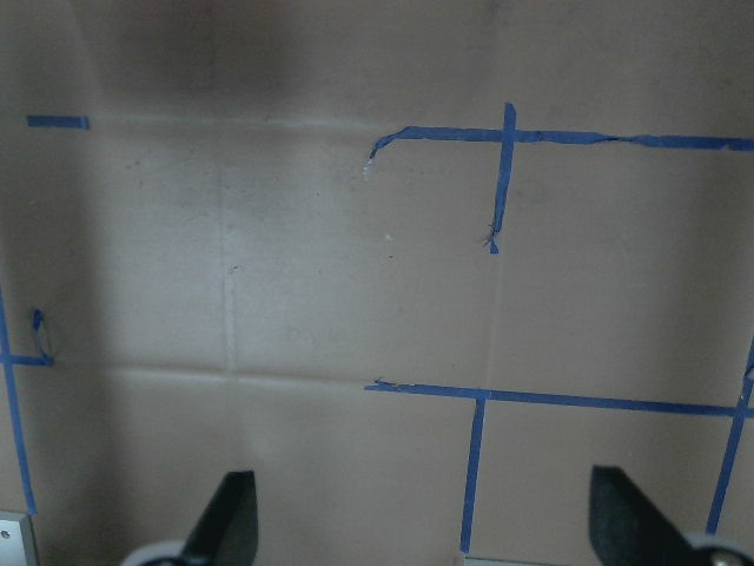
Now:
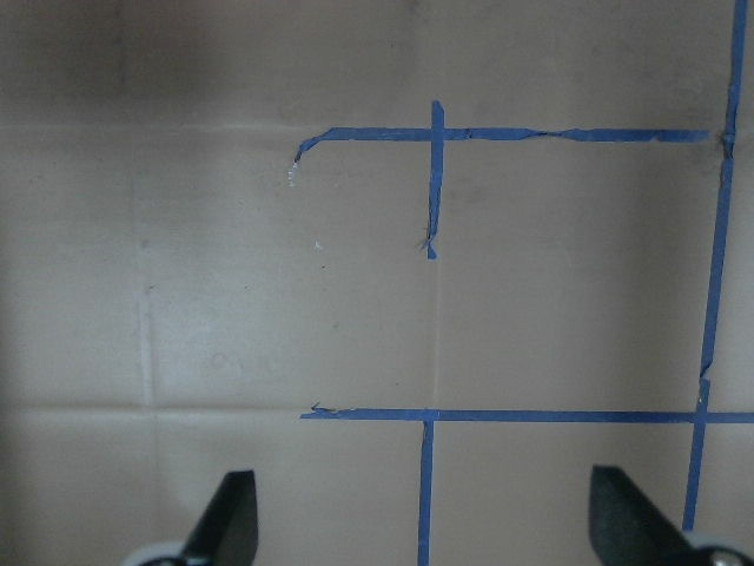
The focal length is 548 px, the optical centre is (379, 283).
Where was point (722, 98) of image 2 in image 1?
out of view
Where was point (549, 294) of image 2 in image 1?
[605, 291]
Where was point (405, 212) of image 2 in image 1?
[472, 209]
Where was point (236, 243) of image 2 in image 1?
[312, 231]
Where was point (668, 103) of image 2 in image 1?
[743, 112]
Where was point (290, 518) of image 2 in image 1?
[351, 473]
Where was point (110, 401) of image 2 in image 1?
[197, 364]
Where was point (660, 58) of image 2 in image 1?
[739, 66]
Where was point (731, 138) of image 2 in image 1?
out of view
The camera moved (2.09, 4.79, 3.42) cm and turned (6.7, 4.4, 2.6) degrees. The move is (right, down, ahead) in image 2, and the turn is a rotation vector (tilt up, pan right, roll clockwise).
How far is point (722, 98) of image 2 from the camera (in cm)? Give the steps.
Same point in image 1: out of view, so can't triangulate
Estimated depth ≈ 43.7 cm
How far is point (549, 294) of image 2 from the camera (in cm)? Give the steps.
Same point in image 1: (605, 291)
Lens distortion: small
With the camera's turn undone = (605, 291) rotated by (-6.7, -4.4, -2.6) degrees = (560, 345)
Parallax in y = 345 - 294 = 51 px
Pixels from centre = 345 - 283 = 62 px
Depth = (focal length * move down - pixels from centre * move ahead) / parallax = (548 * 4.79 - 62 * 3.42) / 51 = (2624.92 - 212.04) / 51 = 2412.88 / 51 = 47.3 cm
